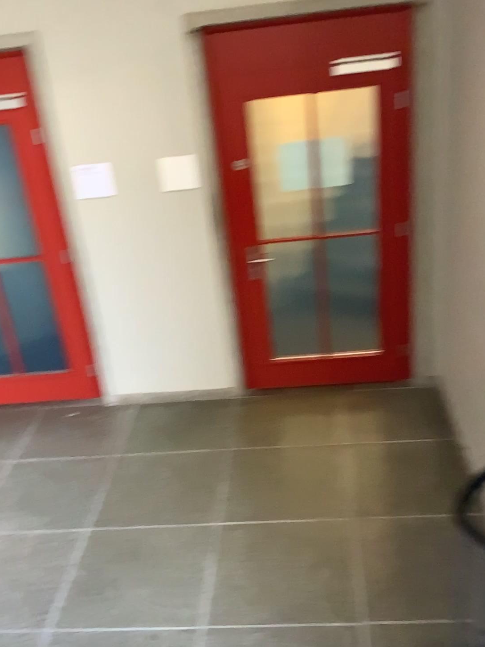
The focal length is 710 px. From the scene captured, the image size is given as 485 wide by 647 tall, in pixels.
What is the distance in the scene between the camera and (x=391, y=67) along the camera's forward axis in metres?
4.06

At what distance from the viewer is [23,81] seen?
4257 mm

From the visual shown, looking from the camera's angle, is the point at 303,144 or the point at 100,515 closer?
the point at 100,515

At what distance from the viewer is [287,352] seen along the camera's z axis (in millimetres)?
4939

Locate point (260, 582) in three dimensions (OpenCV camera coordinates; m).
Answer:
(0.09, 1.24, 3.39)

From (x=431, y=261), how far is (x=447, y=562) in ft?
6.21

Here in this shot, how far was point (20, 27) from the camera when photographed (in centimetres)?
407

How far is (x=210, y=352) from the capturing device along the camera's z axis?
4.90 meters

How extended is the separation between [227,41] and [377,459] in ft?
8.44

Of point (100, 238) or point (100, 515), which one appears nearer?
point (100, 515)

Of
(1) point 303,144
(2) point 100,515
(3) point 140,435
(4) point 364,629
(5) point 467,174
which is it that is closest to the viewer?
(4) point 364,629

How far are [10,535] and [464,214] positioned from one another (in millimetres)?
2980

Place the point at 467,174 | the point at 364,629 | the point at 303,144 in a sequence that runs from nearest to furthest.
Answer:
1. the point at 364,629
2. the point at 467,174
3. the point at 303,144

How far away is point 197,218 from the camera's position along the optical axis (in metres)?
4.49

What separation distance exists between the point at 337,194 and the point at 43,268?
1.99m

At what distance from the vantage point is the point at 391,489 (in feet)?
12.8

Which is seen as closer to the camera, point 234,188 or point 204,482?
point 204,482

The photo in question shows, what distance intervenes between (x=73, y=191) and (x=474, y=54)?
246 cm

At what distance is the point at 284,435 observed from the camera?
4.50m

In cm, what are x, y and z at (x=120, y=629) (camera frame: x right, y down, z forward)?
(-56, 140, 322)

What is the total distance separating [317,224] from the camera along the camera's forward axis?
455 centimetres

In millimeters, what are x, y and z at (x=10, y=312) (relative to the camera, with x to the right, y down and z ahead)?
(-1599, -79, 4883)

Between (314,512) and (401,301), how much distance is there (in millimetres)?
1598
